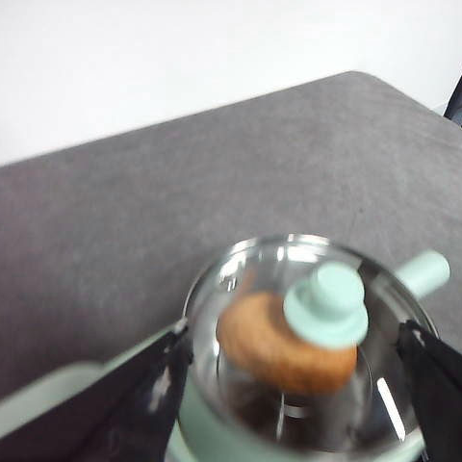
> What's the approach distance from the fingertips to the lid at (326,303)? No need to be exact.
Roughly 10 cm.
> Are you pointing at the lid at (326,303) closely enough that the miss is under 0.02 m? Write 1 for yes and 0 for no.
0
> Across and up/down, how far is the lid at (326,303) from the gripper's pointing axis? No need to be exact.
Right: 2 cm, down: 4 cm.
